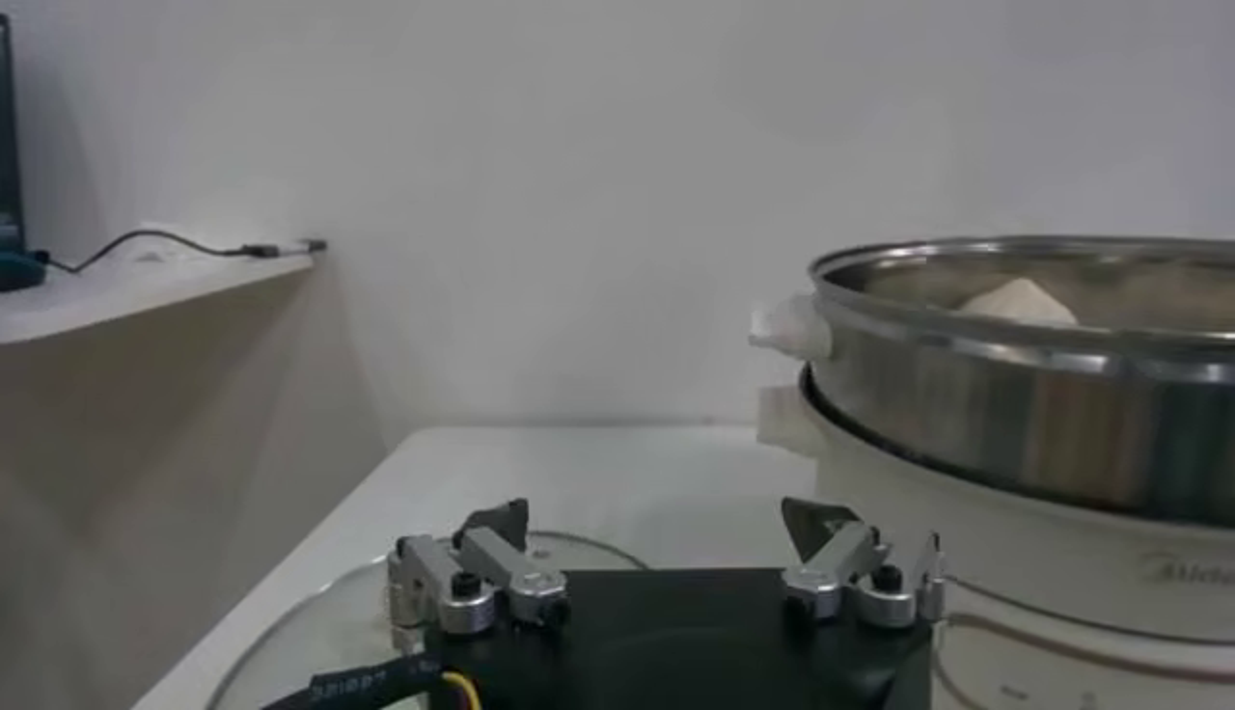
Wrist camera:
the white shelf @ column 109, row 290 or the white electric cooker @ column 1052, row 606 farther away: The white shelf.
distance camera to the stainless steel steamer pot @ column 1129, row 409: 23.5 cm.
